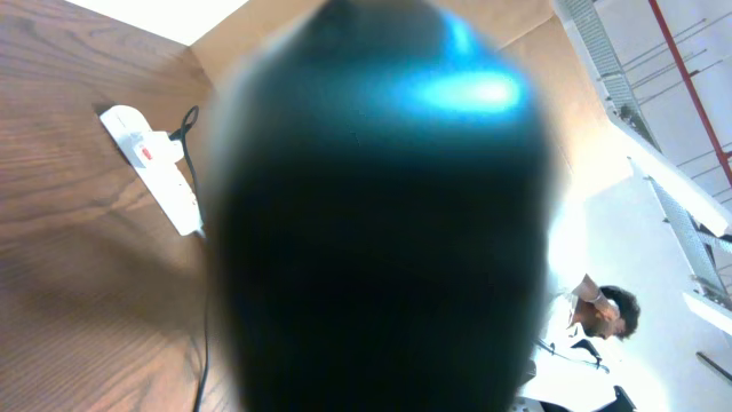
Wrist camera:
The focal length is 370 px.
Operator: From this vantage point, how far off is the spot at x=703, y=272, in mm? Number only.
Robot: 3226
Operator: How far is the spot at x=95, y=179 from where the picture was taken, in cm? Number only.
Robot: 46.0
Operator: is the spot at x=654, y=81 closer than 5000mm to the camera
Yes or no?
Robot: yes
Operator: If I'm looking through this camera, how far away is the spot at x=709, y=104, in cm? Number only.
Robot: 260.4
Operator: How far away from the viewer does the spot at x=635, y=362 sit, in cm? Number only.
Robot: 348.5
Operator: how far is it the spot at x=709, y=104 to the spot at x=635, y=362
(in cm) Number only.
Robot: 236.9
